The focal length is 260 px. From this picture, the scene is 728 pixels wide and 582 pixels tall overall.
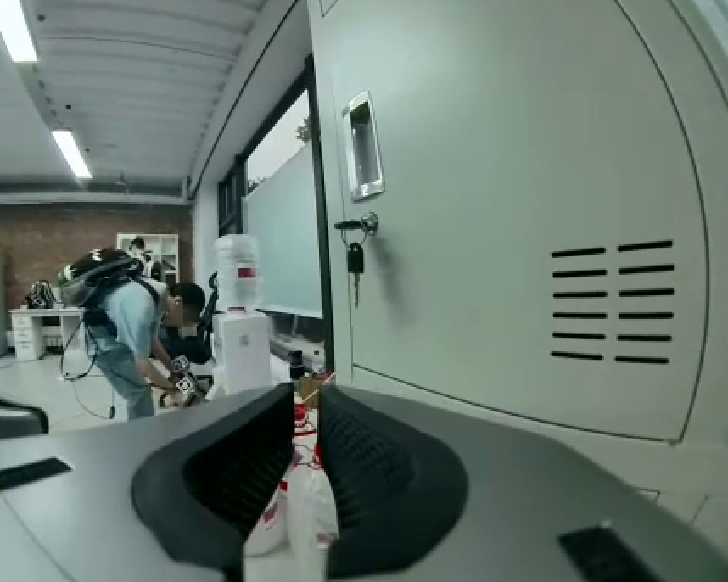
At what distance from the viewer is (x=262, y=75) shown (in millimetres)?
1416

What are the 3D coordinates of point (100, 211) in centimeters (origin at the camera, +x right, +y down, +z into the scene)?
(-384.8, -110.8, 239.2)

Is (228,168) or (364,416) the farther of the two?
(228,168)

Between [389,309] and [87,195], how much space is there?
457.4 centimetres

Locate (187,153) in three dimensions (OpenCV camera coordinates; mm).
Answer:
(-2185, -1749, 2432)

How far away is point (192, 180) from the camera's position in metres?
2.967

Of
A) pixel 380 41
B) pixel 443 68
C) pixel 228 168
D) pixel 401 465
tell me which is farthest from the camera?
pixel 228 168

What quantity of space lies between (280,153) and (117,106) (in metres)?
1.767

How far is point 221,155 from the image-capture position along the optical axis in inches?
94.36

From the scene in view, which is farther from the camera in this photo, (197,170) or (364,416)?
(197,170)

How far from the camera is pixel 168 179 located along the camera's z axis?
2.838m

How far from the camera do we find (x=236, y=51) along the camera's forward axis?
130.2 centimetres

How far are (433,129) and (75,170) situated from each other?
3781 mm

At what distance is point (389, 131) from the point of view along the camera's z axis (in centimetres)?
20.2

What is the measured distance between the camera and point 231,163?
2602 mm

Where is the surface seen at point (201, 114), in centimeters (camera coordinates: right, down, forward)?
(-159.0, -181.3, 187.0)

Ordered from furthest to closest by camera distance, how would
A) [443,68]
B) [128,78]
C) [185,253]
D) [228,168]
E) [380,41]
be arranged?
[185,253] > [228,168] > [128,78] > [380,41] > [443,68]

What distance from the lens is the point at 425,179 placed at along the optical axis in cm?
18.8

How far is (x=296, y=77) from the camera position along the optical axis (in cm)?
151.1

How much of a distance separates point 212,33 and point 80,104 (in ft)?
5.113

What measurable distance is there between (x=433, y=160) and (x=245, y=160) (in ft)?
9.917

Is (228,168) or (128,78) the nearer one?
(128,78)

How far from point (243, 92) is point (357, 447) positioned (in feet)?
7.857
